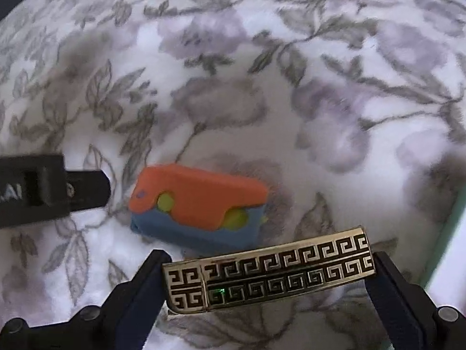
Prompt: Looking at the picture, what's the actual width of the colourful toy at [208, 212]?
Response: 3.9 cm

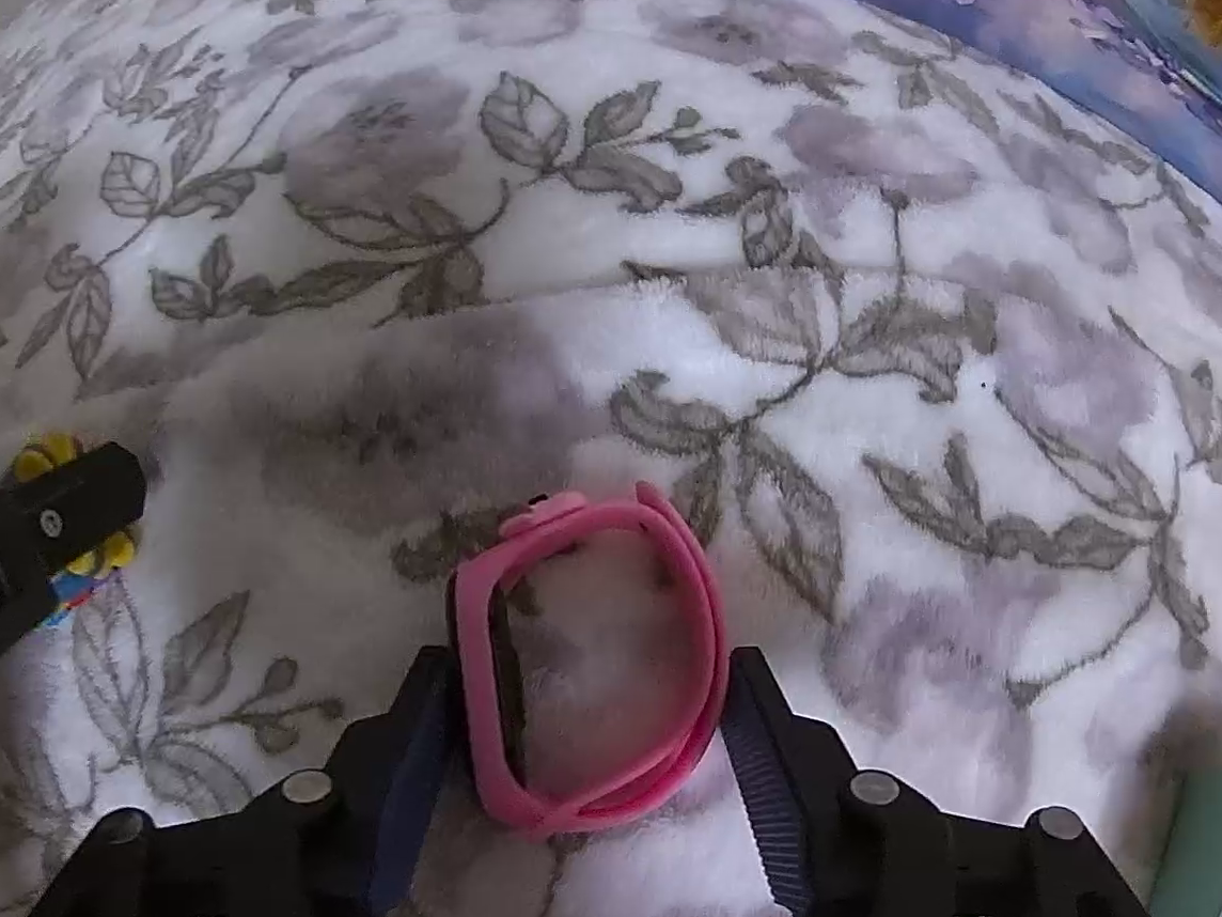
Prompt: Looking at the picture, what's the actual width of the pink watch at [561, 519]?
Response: 4.8 cm

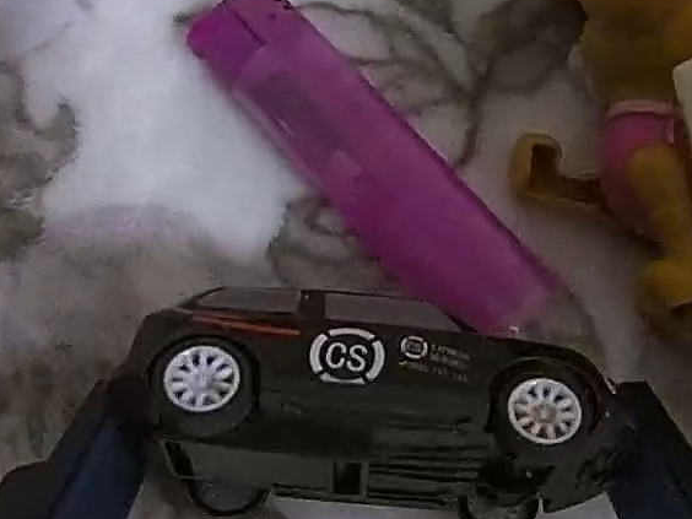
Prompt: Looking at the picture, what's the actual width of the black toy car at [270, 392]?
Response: 2.9 cm

